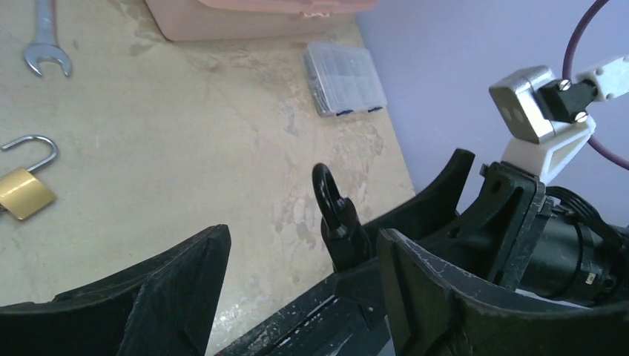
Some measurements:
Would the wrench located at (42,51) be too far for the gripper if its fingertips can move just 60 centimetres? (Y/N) N
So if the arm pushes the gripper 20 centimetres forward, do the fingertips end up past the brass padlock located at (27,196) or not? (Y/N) Y
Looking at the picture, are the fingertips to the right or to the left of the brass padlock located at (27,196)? Right
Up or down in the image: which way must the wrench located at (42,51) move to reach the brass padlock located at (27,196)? Down
